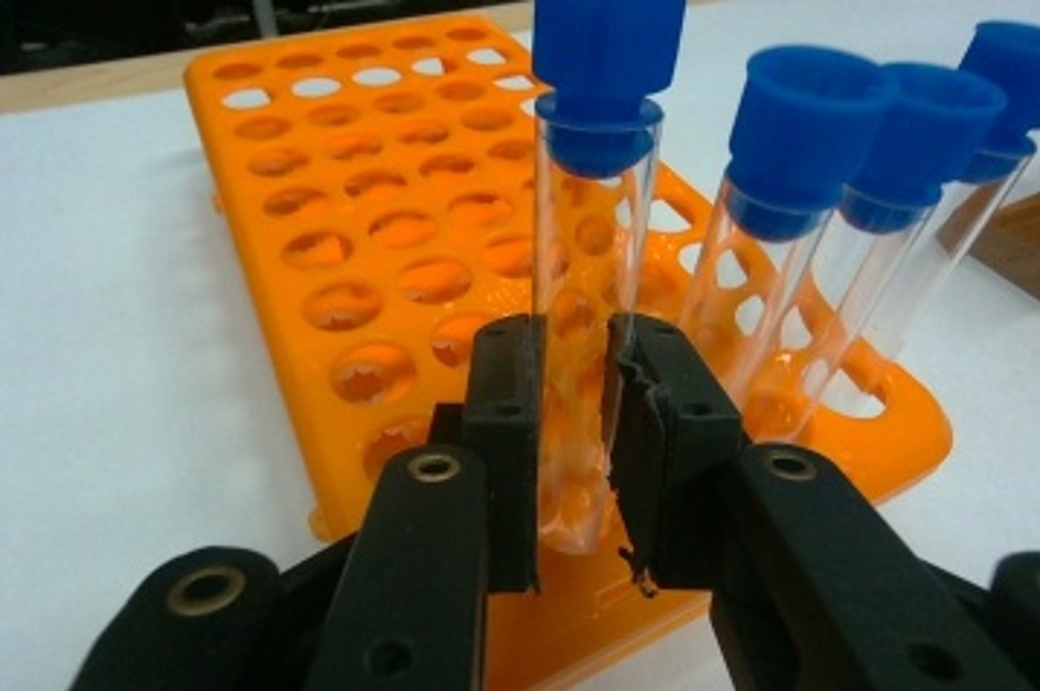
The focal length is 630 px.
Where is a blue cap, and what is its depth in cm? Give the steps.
Pixel: (782, 132)
Endpoints: (737, 113), (858, 170)
Size in the image = √((858 - 737)² + (170 - 113)²) = 134 px
Actual size ≈ 1.5 cm
Distance = focal length · actual size / size in the image = 630 · 1.5 / 134 = 7.1 cm
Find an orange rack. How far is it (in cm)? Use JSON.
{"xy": [367, 126], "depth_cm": 20.3}
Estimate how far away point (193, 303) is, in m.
0.213
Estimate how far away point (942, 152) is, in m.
0.080
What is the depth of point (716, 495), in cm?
7.5
